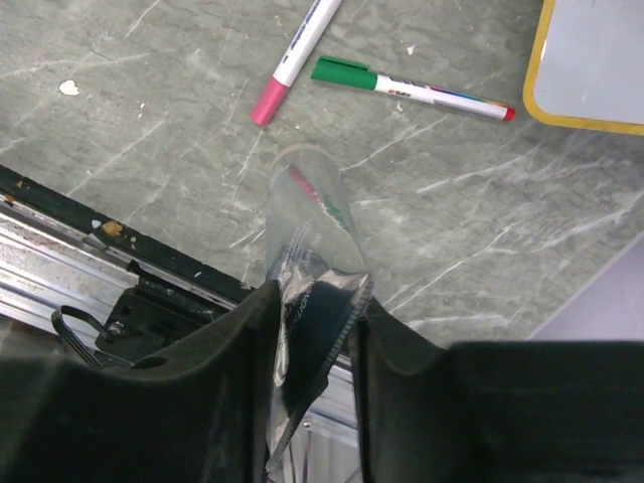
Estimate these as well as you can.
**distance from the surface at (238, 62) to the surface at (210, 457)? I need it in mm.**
roughly 238 millimeters

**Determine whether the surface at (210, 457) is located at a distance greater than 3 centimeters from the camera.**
yes

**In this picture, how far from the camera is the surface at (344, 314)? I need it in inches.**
Close to 4.0 inches.

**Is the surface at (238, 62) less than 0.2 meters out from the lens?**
no

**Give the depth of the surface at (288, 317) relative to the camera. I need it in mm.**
Close to 119 millimeters.

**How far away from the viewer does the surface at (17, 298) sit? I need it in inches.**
I'd say 12.3 inches.

